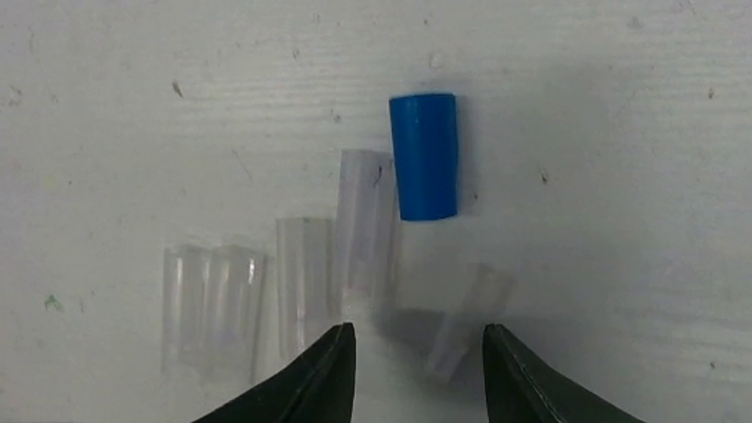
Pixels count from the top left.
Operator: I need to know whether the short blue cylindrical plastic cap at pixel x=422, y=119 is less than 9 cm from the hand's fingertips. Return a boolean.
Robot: true
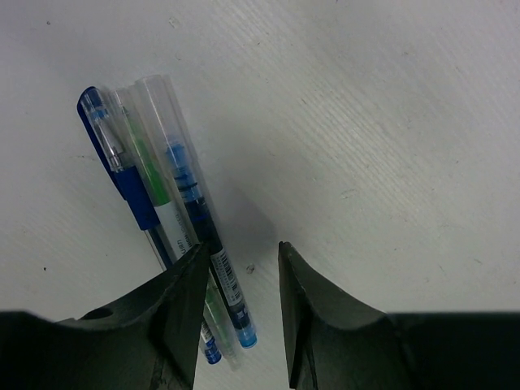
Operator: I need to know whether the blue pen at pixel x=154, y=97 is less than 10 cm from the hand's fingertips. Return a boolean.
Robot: true
